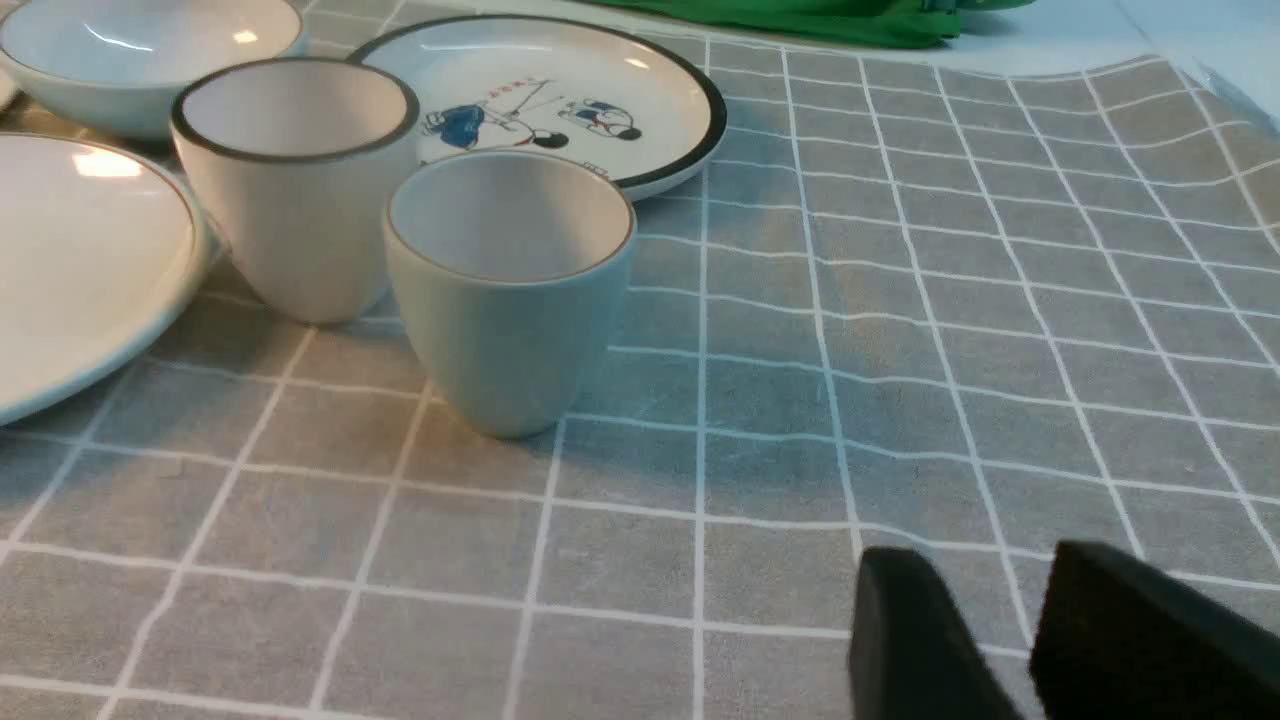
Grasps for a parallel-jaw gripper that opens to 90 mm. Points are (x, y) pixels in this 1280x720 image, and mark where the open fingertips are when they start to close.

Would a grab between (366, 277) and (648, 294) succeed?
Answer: Yes

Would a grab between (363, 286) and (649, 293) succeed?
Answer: Yes

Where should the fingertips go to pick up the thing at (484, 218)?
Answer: [[361, 280], [650, 287]]

